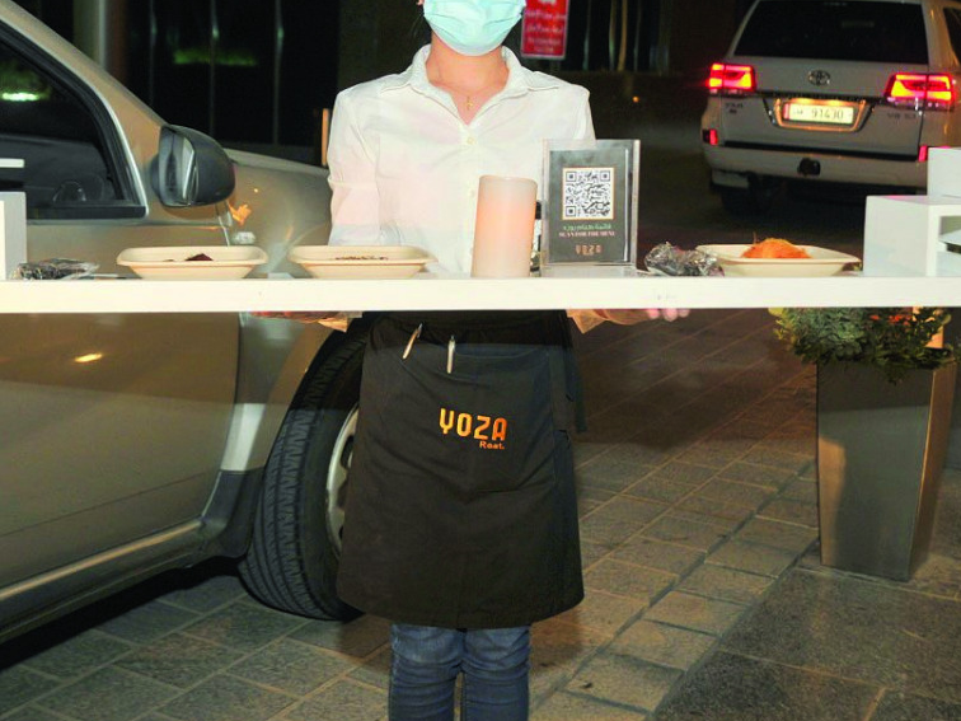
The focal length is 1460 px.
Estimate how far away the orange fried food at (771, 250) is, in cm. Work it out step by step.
Edges: (741, 253), (808, 253)
Physical span ≈ 12.5 cm
Apparent span = 808 − 741 = 67 px
Depth = focal length × physical span / apparent span = 1460 × 12.5 / 67 = 272.4 cm
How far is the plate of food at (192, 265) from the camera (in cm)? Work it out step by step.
Edges: (117, 262), (266, 262)
Physical span ≈ 26.0 cm
Apparent span = 266 − 117 = 149 px
Depth = focal length × physical span / apparent span = 1460 × 26.0 / 149 = 254.8 cm
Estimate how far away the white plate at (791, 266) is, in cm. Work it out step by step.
Edges: (715, 260), (861, 263)
Physical span ≈ 26.8 cm
Apparent span = √((861 − 715)² + (263 − 260)²) = 146 px
Depth = focal length × physical span / apparent span = 1460 × 26.8 / 146 = 268.0 cm
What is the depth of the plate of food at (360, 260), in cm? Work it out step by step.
Edges: (291, 261), (432, 261)
Physical span ≈ 24.7 cm
Apparent span = 432 − 291 = 141 px
Depth = focal length × physical span / apparent span = 1460 × 24.7 / 141 = 255.8 cm
